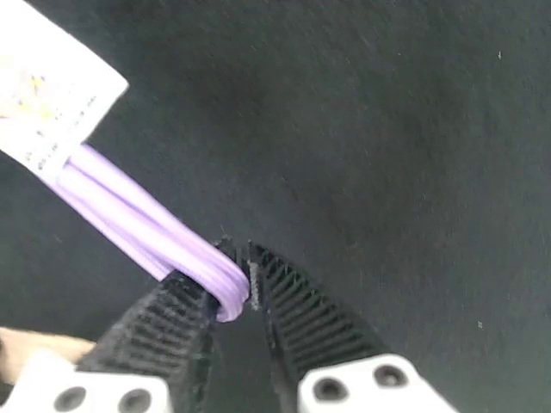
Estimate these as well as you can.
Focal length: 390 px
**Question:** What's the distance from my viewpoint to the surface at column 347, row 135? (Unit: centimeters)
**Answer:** 21.0 centimeters.

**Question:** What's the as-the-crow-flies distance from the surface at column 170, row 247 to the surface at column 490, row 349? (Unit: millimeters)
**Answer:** 251 millimeters.

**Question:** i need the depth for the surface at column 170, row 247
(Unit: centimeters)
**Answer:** 11.1 centimeters.

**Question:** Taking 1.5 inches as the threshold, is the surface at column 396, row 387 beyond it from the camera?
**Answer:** Yep.

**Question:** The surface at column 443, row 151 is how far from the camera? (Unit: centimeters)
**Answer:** 22.7 centimeters.

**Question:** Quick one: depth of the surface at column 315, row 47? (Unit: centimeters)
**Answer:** 19.7 centimeters.

